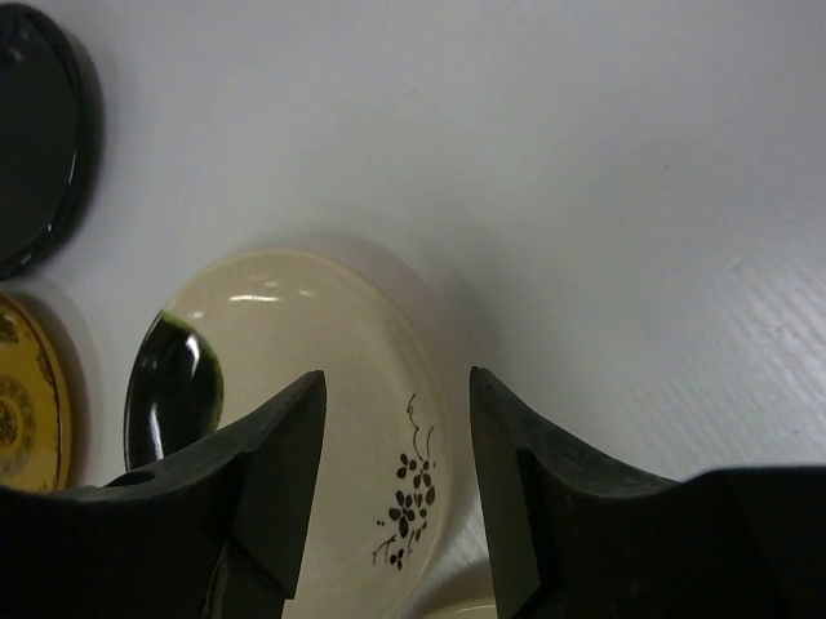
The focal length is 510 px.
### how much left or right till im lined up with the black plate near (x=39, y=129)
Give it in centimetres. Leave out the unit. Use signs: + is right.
-19.4

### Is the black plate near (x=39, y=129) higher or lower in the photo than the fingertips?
higher

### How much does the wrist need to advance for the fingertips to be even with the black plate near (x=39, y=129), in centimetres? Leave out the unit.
16.8

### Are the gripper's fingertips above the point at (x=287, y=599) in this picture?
yes

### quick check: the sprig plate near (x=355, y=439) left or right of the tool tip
left

